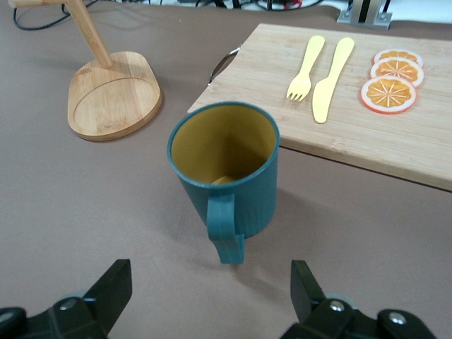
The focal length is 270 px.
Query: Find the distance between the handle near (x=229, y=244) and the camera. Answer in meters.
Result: It's roughly 0.188 m from the lens.
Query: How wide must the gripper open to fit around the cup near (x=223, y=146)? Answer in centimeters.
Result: 7.1 cm, roughly.
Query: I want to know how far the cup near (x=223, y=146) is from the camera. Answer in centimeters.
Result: 25.9 cm from the camera.
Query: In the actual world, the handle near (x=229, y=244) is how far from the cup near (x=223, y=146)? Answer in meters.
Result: About 0.102 m apart.
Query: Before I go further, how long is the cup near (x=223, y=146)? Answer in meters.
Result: About 0.116 m, I think.
